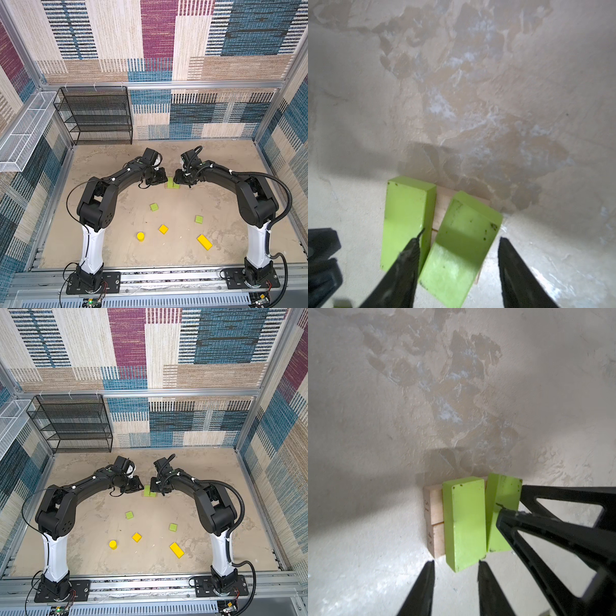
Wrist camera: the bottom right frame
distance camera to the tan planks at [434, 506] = 13 cm
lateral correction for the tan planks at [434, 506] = left
